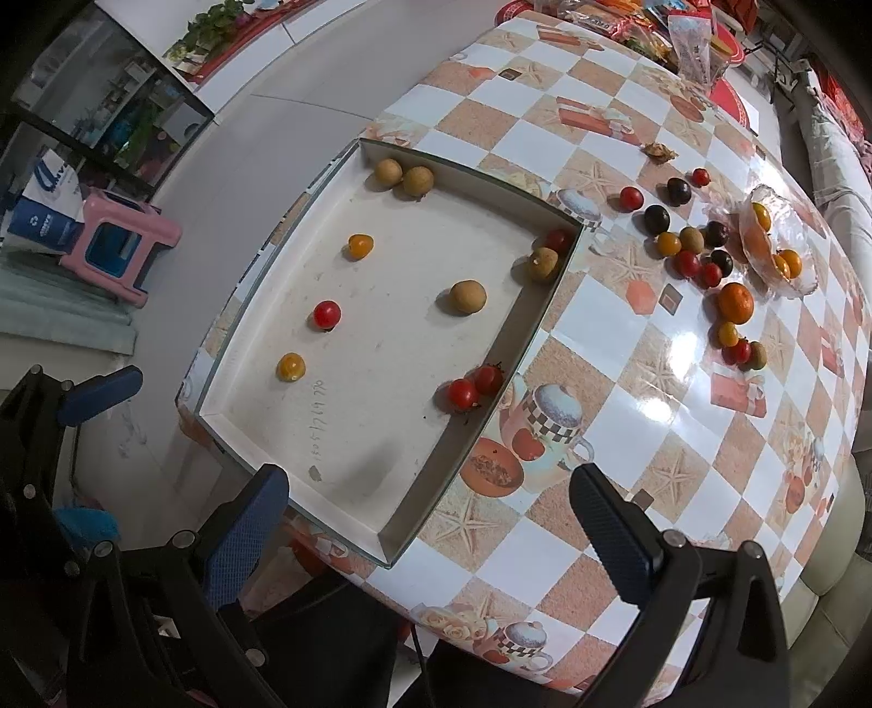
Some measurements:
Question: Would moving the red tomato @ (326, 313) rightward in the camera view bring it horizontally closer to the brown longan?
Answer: yes

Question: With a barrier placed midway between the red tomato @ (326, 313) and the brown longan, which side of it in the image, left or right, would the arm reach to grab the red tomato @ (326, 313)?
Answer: left

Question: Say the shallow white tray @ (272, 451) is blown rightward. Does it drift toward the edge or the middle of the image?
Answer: the middle

